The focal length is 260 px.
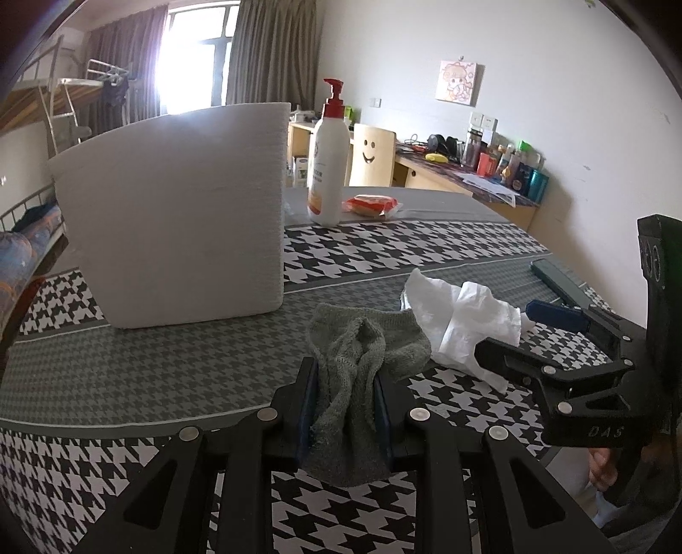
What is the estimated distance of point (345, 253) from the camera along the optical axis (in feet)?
0.99

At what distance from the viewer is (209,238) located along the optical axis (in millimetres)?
151

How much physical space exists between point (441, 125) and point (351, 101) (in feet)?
4.26

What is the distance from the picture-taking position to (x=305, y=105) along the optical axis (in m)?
2.86

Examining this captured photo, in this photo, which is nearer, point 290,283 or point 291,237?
point 290,283

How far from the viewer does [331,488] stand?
0.12m

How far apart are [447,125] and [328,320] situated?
1.67 metres

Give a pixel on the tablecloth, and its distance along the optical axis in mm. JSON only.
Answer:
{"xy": [128, 362], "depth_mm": 151}

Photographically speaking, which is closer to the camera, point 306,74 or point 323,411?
point 323,411

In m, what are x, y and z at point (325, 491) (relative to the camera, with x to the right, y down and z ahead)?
(-0.010, 0.108, 0.117)

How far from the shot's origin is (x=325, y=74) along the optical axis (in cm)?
239.6

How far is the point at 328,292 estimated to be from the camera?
244 mm

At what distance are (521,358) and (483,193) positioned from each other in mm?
785

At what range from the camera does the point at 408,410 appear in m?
0.08

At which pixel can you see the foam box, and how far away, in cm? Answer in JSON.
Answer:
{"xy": [179, 212], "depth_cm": 13.2}

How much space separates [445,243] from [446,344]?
0.686 feet

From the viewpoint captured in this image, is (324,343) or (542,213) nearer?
(324,343)

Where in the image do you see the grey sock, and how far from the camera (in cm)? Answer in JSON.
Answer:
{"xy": [362, 354], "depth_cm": 11.3}

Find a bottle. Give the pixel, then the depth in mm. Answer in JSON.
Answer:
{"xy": [328, 153], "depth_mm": 284}

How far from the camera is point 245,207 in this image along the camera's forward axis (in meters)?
0.15

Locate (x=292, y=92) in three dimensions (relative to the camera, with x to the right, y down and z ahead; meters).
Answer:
(-0.675, -2.737, 2.679)
